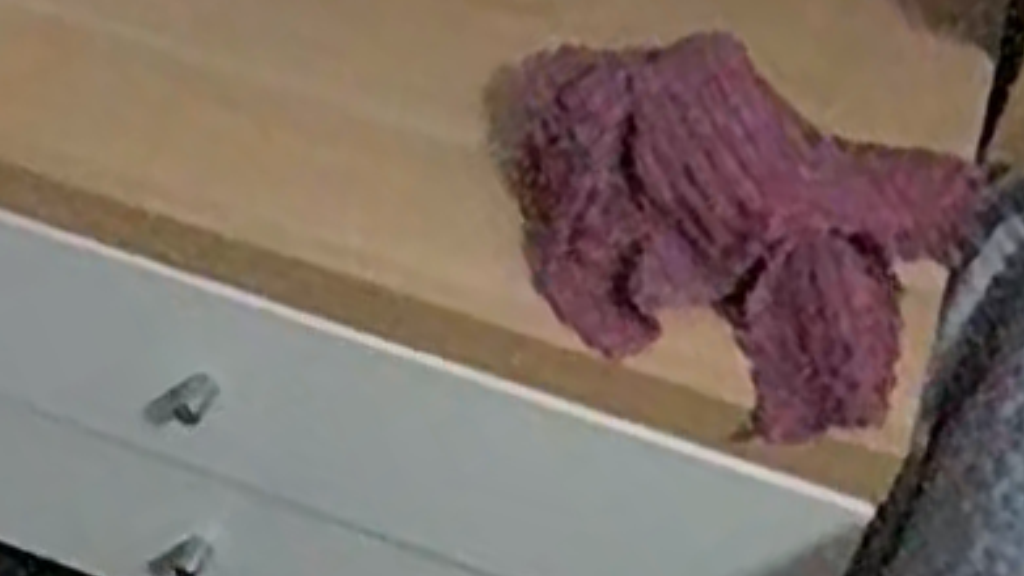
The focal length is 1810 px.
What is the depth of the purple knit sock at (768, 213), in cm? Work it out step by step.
Edges: (499, 115), (901, 331)
Physical span ≈ 14.1 cm
Span in the image = √((901 − 499)² + (331 − 115)²) = 456 px
Depth = focal length × physical span ÷ span in the image = 1810 × 14.1 ÷ 456 = 56.0 cm
